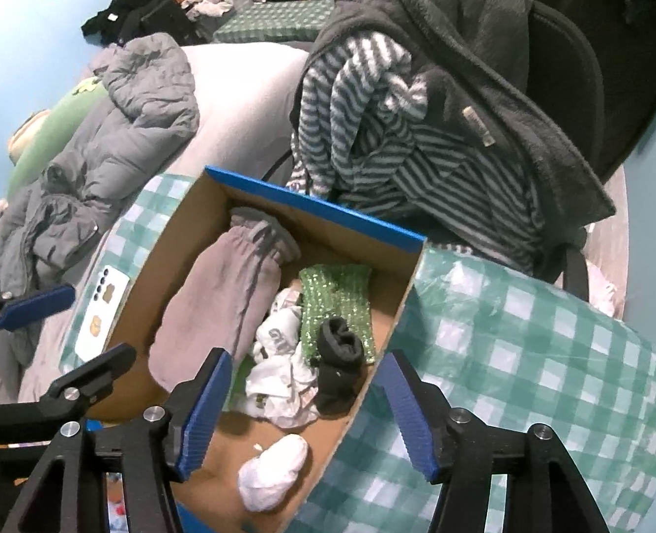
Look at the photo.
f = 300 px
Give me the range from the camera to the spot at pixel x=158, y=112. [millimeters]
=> 729 mm
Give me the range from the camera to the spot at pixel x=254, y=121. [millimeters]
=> 870 mm
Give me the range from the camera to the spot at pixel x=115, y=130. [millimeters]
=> 797 mm
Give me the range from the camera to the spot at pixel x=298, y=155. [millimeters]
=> 511 mm
